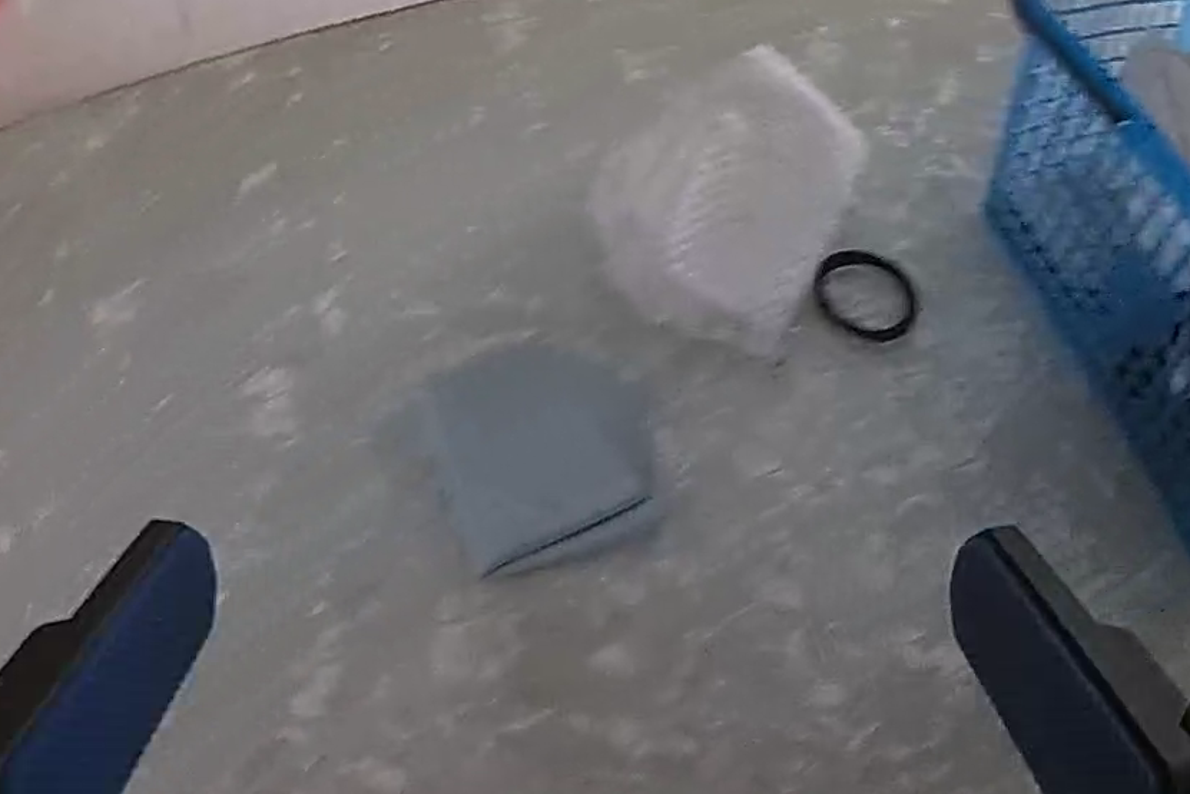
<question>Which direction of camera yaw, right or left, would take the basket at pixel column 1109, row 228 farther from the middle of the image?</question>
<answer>left</answer>
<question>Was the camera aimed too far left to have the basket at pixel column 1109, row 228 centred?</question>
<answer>yes</answer>
